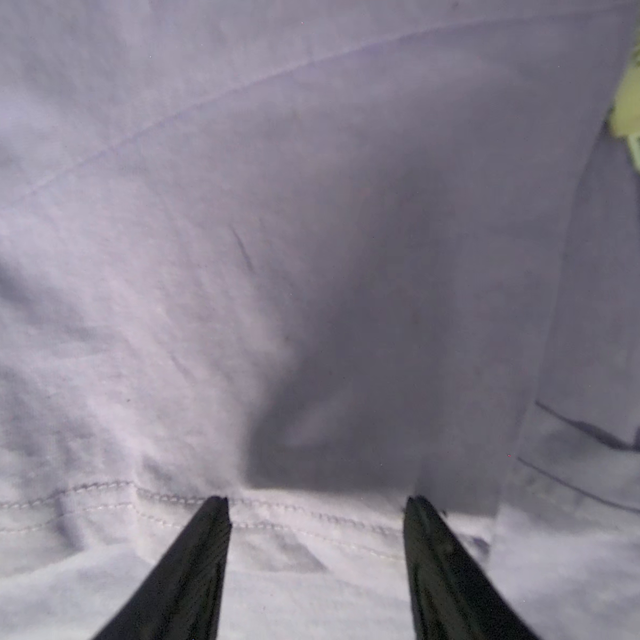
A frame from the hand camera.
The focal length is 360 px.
Question: If I wanted my jaws lined up with the fabric seen at x=245, y=252, how far would I slide sideways, in cm? Format: JSON Use signs: + is right.
Answer: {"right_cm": -1.7}

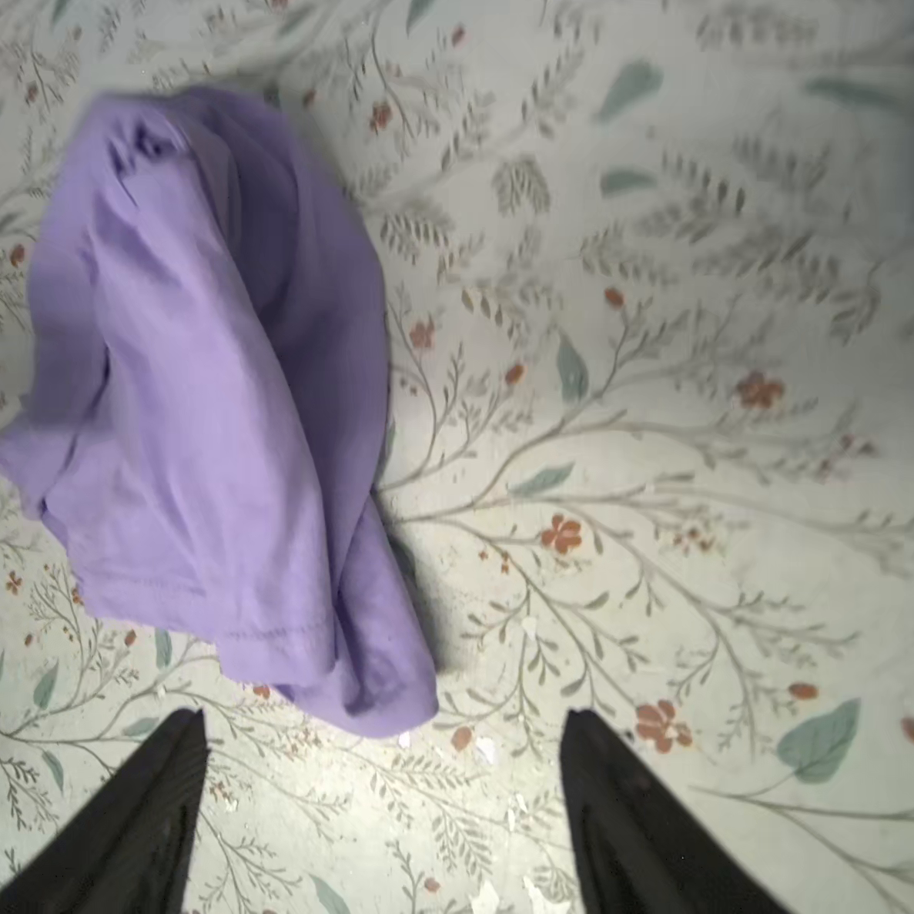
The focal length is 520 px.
Question: If I wanted my jaws lined up with the purple cloth seen at x=188, y=450, how far would I slide sideways, in cm? Format: JSON Use signs: + is right.
Answer: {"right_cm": -7.6}

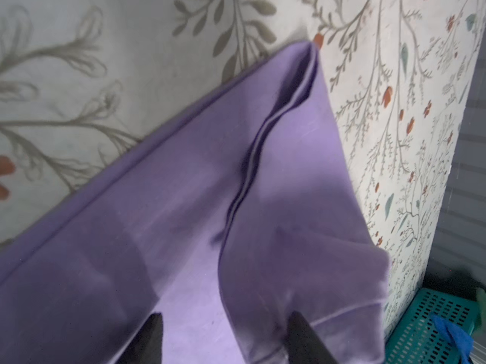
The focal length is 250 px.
Question: If I wanted my jaws lined up with the purple cloth seen at x=217, y=226, how far would I slide sideways, in cm? Format: JSON Positive means right.
Answer: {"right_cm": -0.2}

